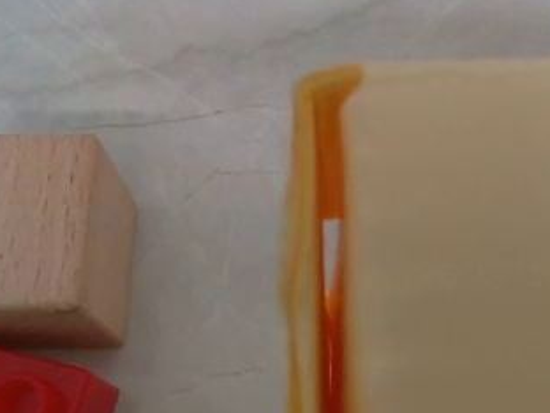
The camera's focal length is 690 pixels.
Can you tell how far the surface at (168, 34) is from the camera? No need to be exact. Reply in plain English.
From the lens, the surface at (168, 34) is about 16 centimeters away.
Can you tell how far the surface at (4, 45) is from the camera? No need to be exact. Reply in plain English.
From the lens, the surface at (4, 45) is about 16 centimeters away.
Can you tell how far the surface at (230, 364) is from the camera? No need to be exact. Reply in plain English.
From the lens, the surface at (230, 364) is about 13 centimeters away.
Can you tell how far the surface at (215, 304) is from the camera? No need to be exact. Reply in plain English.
From the lens, the surface at (215, 304) is about 14 centimeters away.
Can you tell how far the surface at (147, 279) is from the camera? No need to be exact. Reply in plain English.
From the lens, the surface at (147, 279) is about 14 centimeters away.
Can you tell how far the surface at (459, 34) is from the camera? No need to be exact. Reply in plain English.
From the lens, the surface at (459, 34) is about 16 centimeters away.
